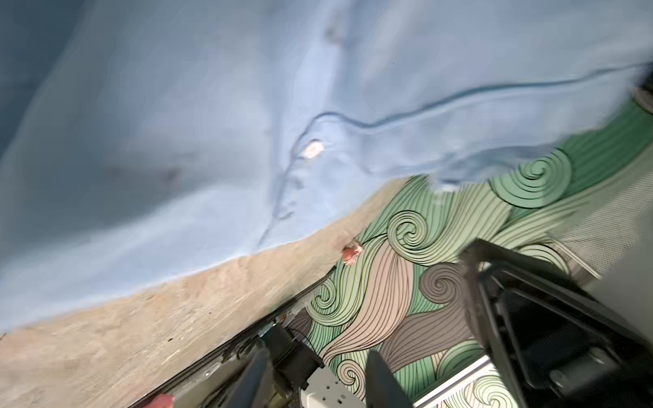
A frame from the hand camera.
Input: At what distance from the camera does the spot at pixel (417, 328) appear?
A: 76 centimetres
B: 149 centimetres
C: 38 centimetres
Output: A: 76 centimetres
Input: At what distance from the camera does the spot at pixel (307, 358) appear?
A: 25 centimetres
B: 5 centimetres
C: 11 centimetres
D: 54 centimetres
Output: D: 54 centimetres
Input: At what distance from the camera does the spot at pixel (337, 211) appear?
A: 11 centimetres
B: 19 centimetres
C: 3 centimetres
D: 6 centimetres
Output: B: 19 centimetres
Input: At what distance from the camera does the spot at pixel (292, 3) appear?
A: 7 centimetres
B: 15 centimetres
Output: A: 7 centimetres
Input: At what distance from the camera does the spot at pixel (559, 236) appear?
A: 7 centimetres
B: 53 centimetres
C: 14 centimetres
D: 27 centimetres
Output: B: 53 centimetres
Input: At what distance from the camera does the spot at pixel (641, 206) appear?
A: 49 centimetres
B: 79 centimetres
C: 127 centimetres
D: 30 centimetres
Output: A: 49 centimetres
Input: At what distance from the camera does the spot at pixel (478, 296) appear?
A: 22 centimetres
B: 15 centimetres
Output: B: 15 centimetres
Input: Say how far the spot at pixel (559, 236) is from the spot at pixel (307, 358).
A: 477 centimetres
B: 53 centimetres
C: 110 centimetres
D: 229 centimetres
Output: B: 53 centimetres
